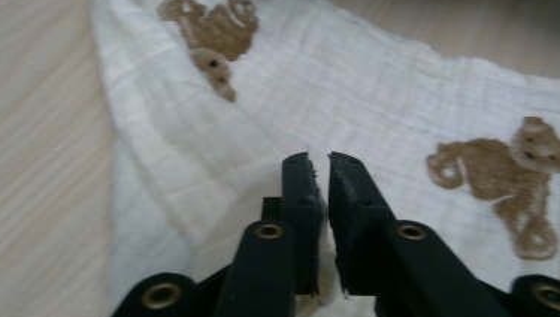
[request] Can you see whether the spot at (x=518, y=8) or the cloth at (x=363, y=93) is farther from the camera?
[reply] It would be the spot at (x=518, y=8).
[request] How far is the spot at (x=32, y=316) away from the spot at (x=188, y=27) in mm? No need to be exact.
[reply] Just about 154 millimetres.
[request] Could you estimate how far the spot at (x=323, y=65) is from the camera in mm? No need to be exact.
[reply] 181 millimetres from the camera.
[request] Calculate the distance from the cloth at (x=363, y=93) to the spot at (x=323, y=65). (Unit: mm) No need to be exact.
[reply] roughly 28 millimetres
